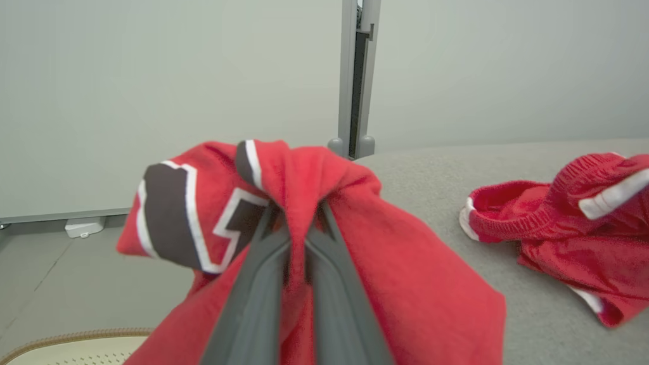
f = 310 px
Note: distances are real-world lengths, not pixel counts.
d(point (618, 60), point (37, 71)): 52 inches
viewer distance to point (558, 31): 28 inches
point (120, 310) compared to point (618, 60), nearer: Point (120, 310)
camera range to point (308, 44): 25 inches
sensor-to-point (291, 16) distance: 24 inches
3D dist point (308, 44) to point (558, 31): 22 inches
